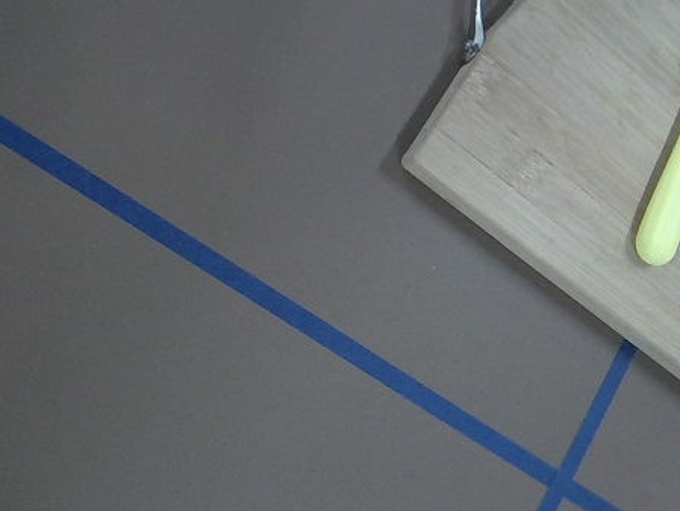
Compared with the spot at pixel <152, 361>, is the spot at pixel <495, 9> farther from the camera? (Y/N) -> Y.
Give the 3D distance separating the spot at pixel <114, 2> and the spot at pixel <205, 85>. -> Around 2.0 inches.
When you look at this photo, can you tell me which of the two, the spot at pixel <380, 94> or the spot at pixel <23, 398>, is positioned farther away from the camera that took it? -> The spot at pixel <380, 94>.
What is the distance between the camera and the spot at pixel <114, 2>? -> Around 11.8 inches.
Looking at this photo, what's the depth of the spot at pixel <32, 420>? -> Around 11.5 inches.
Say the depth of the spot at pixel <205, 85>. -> Around 12.3 inches.
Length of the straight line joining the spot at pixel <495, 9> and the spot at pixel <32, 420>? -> Around 11.3 inches.
